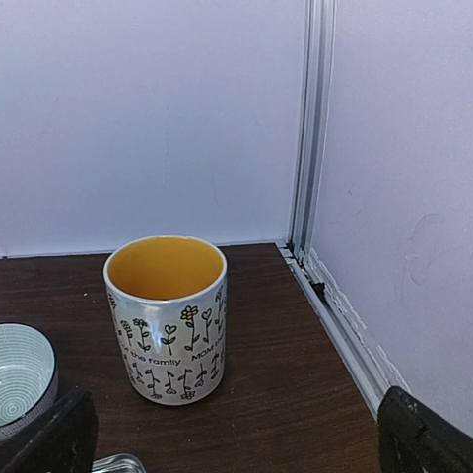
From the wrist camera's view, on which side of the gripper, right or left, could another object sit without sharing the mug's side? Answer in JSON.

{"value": "right"}

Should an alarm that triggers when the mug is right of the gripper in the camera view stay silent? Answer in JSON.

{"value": "yes"}

